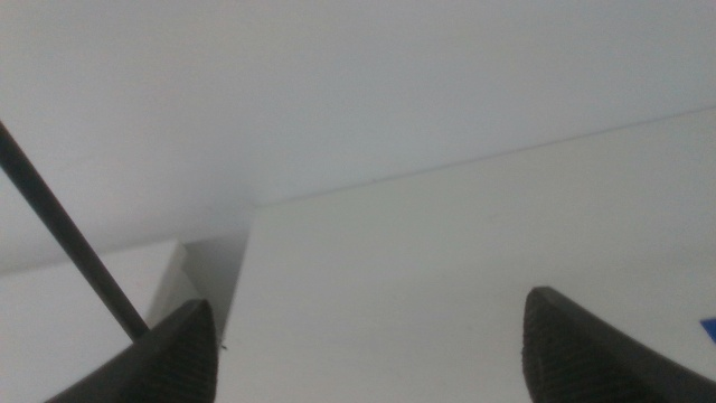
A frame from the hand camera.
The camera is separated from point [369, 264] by 55 centimeters.
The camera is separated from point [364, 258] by 57 centimeters.
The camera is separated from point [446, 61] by 59 centimeters.
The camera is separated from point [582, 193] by 56 centimeters.
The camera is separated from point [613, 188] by 56 centimeters.
